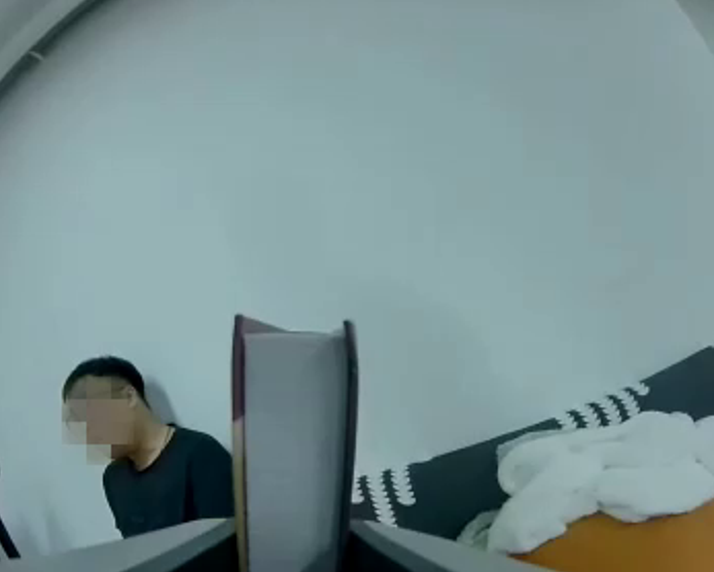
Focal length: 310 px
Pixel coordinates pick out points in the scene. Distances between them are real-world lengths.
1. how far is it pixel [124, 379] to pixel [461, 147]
39.7 inches
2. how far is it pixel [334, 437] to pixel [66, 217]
49.2 inches
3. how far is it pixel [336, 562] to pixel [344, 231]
29.2 inches
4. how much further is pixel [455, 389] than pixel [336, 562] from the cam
26.1 inches
